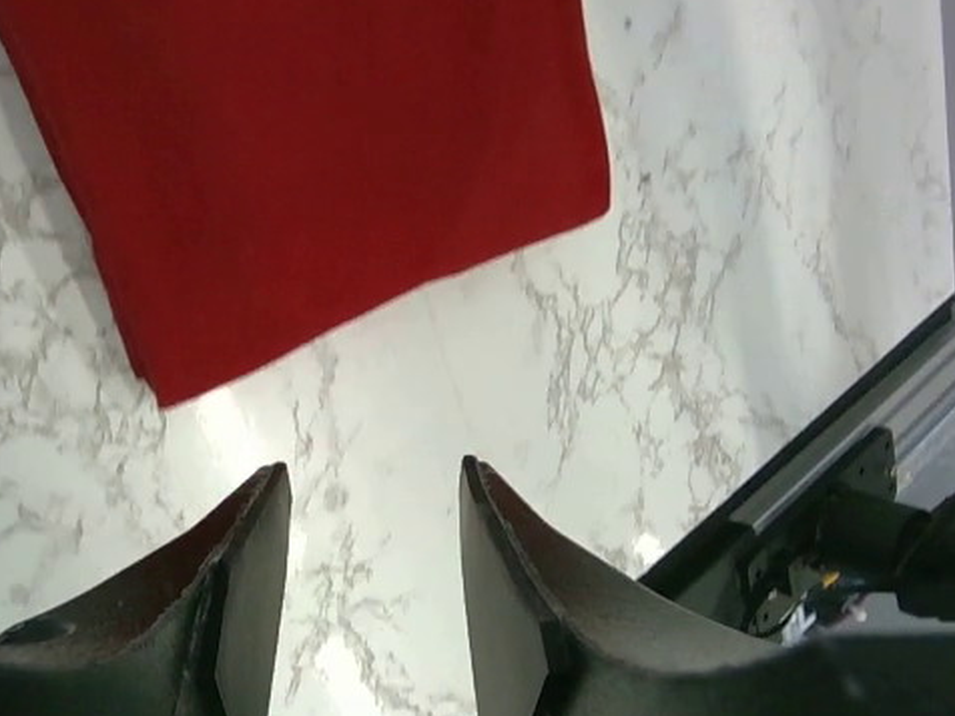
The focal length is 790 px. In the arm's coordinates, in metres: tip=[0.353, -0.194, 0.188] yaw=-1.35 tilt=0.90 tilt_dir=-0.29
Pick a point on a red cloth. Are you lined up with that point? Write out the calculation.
Red cloth: pixel (311, 103)
Where the gripper would land if lowered straight down: (137, 381)
Gap right in the picture ≈ 0.072 m
Gap up in the picture ≈ 0.106 m
Picture right, in the arm's axes = (cos(yaw), sin(yaw)) = (cos(-1.35), sin(-1.35)) = (0.219, -0.976)
Picture up, in the arm's axes = (-sin(yaw), cos(yaw)) = (0.976, 0.219)
Move = gap right × picture right + gap up × picture up = 0.072 × (0.219, -0.976) + 0.106 × (0.976, 0.219) = (0.119, -0.047) m
New position = tip + move = (0.353, -0.194) + (0.119, -0.047) = (0.472, -0.241) m
Length of the move = √(0.119² + (-0.047)²) = 0.128 m
Lined up (within 0.02 m)? 0.128 ≥ 0.02, so no
